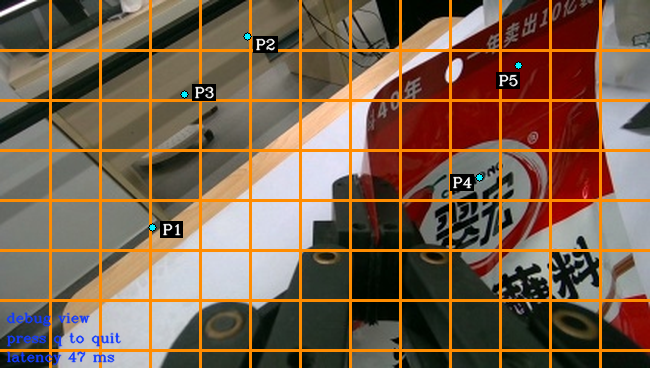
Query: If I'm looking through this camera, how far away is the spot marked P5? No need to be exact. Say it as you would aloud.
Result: One hundred seven millimetres
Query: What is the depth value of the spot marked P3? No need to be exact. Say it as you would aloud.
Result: One thousand three hundred twenty-five millimetres
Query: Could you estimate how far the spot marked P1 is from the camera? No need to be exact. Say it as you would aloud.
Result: One thousand four hundred fourteen millimetres
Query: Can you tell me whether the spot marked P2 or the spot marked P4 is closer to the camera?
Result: The spot marked P4
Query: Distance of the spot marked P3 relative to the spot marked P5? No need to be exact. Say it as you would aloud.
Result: One thousand four hundred six millimetres
